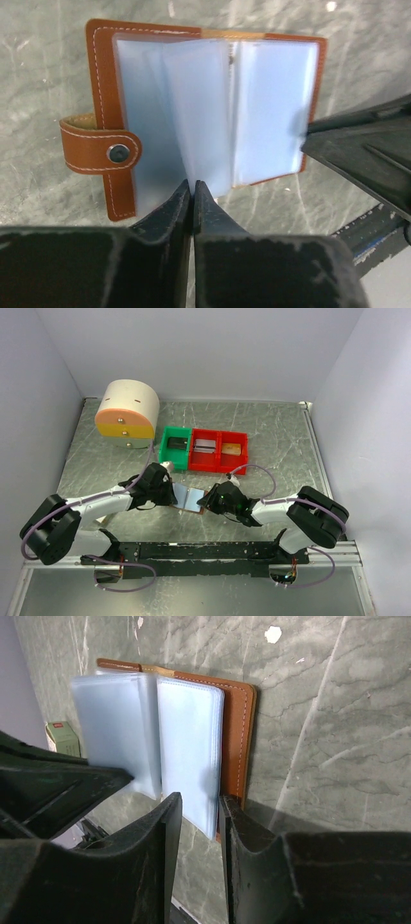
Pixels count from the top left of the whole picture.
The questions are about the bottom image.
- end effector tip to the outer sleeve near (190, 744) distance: 0.032 m.
